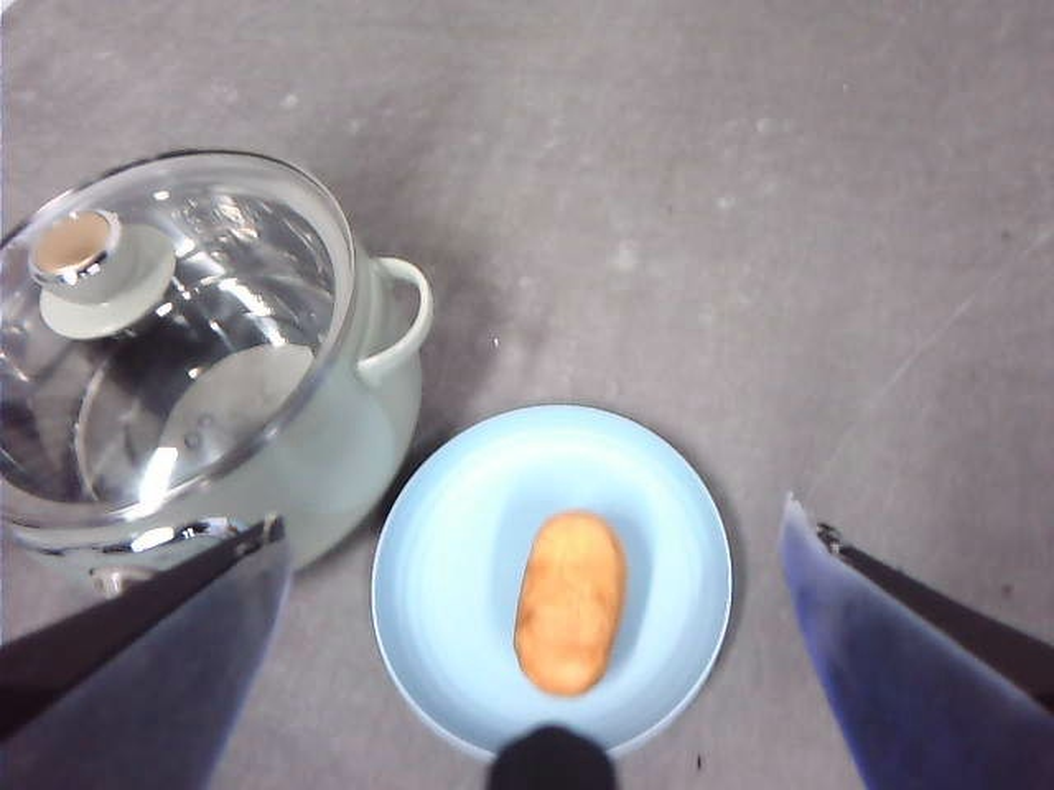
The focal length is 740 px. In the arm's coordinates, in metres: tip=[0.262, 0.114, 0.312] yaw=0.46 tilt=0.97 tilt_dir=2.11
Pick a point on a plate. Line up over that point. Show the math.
Plate: pixel (445, 560)
Where the gripper would land: (606, 769)
Offset right in the picture ≈ -0.090 m
Offset up in the picture ≈ 0.111 m
Picture right, in the arm's axes = (cos(yaw), sin(yaw)) = (cos(0.46), sin(0.46)) = (0.896, 0.444)
Picture up, in the arm's axes = (-sin(yaw), cos(yaw)) = (-0.444, 0.896)
Move = offset right × picture right + offset up × picture up = -0.090 × (0.896, 0.444) + 0.111 × (-0.444, 0.896) = (-0.130, 0.059) m
New position = tip + move = (0.262, 0.114) + (-0.130, 0.059) = (0.132, 0.173) m
Distance to move = √((-0.130)² + 0.059²) = 0.143 m
Lined up before moving (within 0.02 m)? 0.143 ≥ 0.02, so no
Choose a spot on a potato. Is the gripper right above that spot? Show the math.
Potato: pixel (570, 599)
Where the gripper would land: (606, 769)
Offset right in the picture ≈ -0.012 m
Offset up in the picture ≈ 0.067 m
Picture right, in the arm's axes = (cos(yaw), sin(yaw)) = (cos(0.46), sin(0.46)) = (0.896, 0.444)
Picture up, in the arm's axes = (-sin(yaw), cos(yaw)) = (-0.444, 0.896)
Move = offset right × picture right + offset up × picture up = -0.012 × (0.896, 0.444) + 0.067 × (-0.444, 0.896) = (-0.041, 0.055) m
New position = tip + move = (0.262, 0.114) + (-0.041, 0.055) = (0.221, 0.169) m
Distance to move = √((-0.041)² + 0.055²) = 0.069 m
Lined up (within 0.02 m)? 0.069 ≥ 0.02, so no
